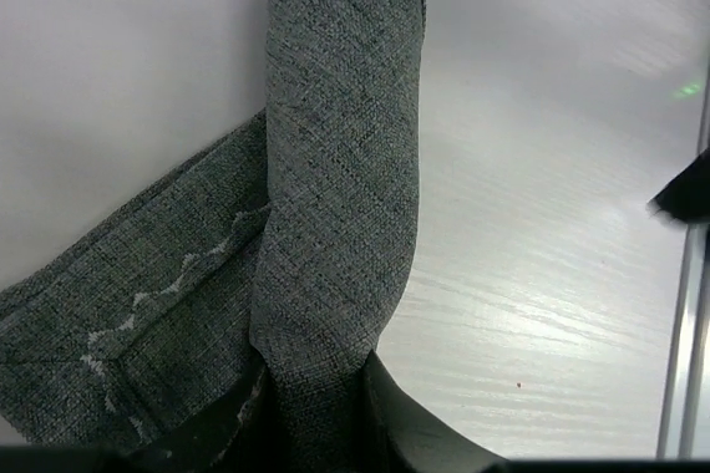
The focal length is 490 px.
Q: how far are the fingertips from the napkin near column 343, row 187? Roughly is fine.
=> 0.05 m
